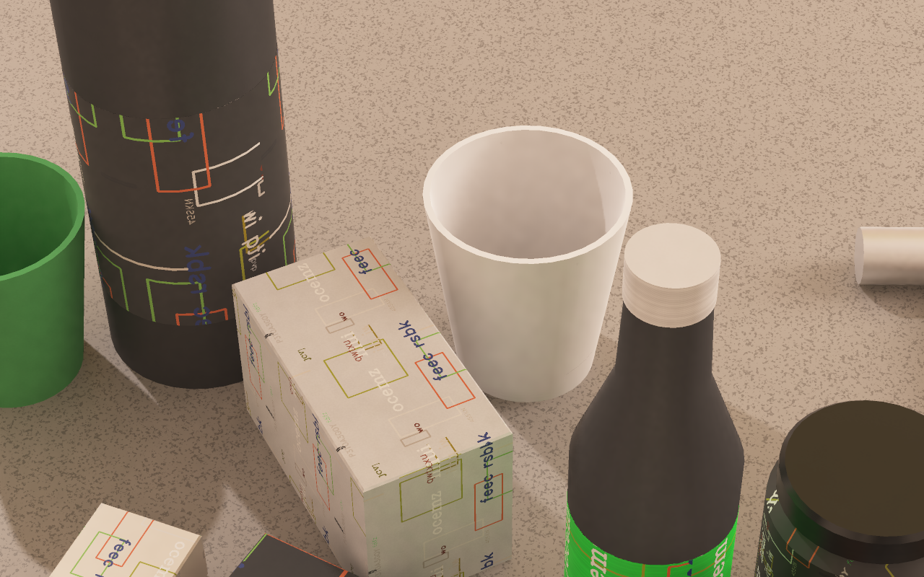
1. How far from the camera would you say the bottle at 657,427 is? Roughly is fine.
673 millimeters
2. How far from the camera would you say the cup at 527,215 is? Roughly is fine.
927 millimeters
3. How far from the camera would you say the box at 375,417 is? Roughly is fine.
804 millimeters
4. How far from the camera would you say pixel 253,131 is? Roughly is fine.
843 millimeters
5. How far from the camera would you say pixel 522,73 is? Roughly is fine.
1085 millimeters
